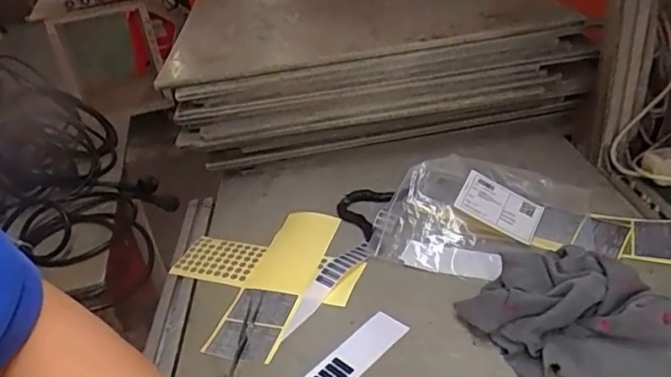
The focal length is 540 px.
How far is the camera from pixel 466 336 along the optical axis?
1.949 ft

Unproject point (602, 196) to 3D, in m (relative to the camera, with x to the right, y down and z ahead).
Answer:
(0.388, 0.012, 0.792)

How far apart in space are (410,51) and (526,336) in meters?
0.501

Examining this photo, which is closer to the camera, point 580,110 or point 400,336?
point 400,336

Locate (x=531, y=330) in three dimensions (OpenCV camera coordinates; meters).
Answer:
(0.195, 0.142, 0.541)

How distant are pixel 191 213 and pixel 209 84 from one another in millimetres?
208

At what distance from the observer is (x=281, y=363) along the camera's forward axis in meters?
0.585

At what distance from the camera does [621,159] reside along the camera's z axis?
0.885 metres

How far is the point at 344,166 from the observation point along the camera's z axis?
3.210 feet

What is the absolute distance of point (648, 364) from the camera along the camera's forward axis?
20.67 inches

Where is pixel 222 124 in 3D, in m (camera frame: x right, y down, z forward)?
(-0.179, -0.101, 0.861)

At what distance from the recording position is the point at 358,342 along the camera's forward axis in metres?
0.598

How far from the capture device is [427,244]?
702 mm

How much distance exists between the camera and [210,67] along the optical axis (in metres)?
0.903

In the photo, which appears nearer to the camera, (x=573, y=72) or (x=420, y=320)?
(x=420, y=320)

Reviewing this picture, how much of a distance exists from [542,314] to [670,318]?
0.385 ft

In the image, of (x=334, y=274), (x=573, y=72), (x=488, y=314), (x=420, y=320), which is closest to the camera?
(x=488, y=314)

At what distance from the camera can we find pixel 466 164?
739 mm

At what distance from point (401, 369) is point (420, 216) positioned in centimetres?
21.0

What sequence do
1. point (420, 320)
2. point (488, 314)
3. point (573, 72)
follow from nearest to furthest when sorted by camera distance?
point (488, 314) → point (420, 320) → point (573, 72)

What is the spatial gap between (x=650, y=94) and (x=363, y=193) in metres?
0.455

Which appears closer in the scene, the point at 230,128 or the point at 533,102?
the point at 230,128

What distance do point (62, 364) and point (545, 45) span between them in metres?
0.867
